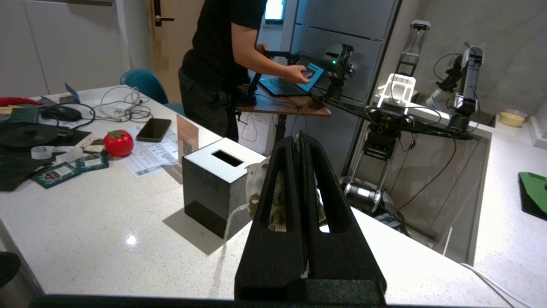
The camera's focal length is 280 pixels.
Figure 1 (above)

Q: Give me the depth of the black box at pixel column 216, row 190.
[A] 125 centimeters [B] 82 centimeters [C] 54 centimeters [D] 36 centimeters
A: C
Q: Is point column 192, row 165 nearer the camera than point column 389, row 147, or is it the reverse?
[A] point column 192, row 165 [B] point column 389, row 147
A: A
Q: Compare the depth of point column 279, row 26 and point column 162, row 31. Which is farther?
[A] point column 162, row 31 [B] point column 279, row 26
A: B
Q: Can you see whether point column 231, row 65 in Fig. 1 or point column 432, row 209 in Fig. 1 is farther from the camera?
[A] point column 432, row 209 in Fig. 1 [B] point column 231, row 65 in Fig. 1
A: A
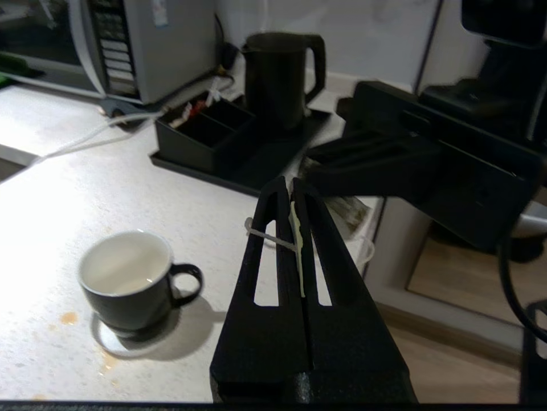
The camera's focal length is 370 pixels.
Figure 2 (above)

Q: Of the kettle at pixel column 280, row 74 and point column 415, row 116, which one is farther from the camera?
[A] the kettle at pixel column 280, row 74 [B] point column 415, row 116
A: A
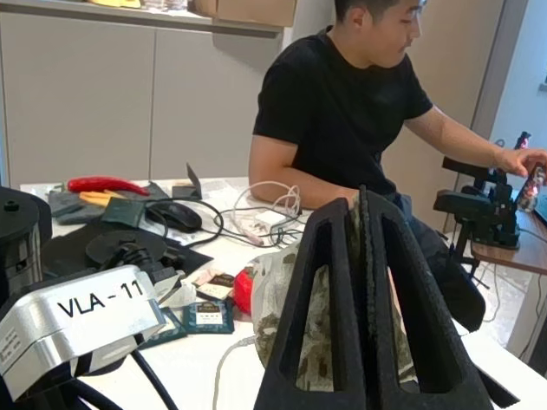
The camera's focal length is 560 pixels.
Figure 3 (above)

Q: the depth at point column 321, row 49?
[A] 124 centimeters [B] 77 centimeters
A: A
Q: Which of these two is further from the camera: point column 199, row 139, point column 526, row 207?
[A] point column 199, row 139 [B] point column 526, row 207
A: A
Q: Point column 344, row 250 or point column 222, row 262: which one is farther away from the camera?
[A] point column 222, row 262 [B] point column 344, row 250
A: A
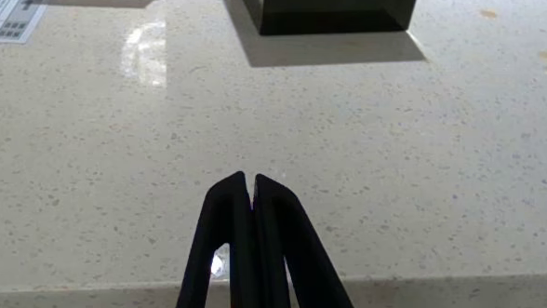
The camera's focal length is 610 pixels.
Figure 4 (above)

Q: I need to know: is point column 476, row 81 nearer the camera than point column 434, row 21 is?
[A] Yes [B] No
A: A
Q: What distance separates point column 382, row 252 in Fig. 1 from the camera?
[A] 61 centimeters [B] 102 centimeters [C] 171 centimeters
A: A
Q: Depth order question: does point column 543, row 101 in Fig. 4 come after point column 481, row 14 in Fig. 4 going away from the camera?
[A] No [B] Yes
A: A
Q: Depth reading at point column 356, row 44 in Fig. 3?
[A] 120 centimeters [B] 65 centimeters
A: A
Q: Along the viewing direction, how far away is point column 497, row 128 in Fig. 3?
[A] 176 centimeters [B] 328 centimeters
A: B
